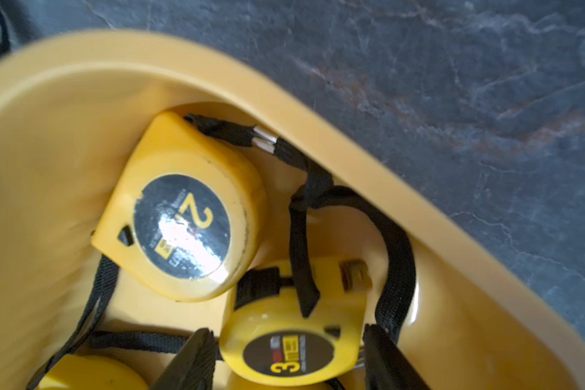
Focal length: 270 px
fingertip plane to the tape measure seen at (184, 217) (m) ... 0.016
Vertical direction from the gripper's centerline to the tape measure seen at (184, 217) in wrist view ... up
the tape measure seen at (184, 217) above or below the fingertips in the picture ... above
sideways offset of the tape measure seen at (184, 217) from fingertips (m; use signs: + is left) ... 0.036
